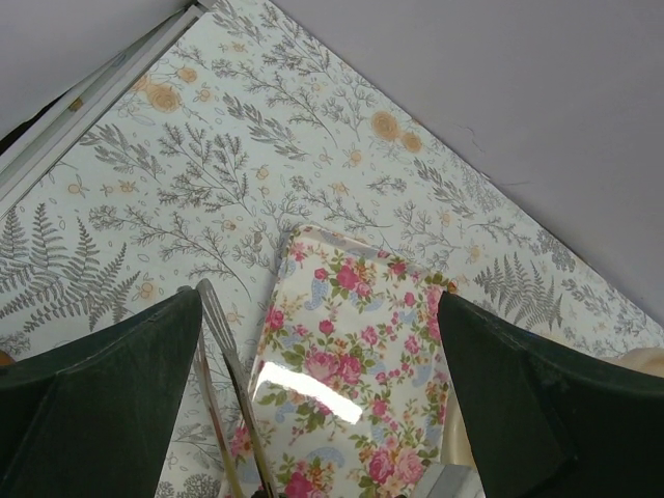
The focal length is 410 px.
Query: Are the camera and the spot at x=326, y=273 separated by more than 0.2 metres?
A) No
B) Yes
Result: B
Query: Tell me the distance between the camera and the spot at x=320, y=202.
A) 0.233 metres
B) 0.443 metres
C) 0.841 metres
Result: B
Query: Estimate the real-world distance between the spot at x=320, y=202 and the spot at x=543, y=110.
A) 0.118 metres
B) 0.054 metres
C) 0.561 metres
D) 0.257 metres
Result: D
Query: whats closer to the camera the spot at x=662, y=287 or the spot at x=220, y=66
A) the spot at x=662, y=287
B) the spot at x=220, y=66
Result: B
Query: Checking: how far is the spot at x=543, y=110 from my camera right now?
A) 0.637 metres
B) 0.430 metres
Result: B
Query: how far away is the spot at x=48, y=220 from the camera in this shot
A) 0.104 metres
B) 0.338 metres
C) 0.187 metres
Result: B
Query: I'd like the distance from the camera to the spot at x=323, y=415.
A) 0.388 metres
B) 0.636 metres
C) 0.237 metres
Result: A
